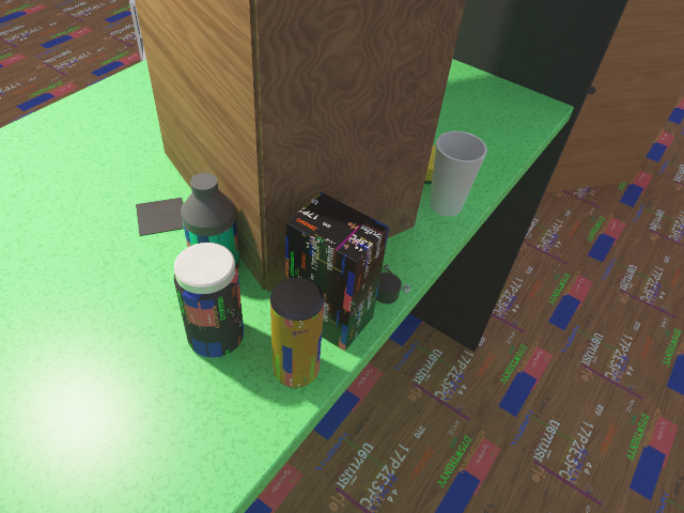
1. Give me the depth of the can at (296, 330).
about 0.553 m
2. Verify: the box at (338, 263) has smaller depth from the camera than the spot at (250, 291).
yes
3. Compare the depth of the tile at (159, 216) and the jar at (210, 298); which is closer to the camera?
the jar
4. Could you figure out which of the spot at (118, 340) and the spot at (609, 450) is farther away?
the spot at (609, 450)
5. Compute the depth of the spot at (331, 226) in camera coordinates.
about 0.588 m
6. depth of the spot at (333, 126)
about 0.599 m
7. The spot at (552, 145) is it farther from camera than the spot at (218, 307)?
yes
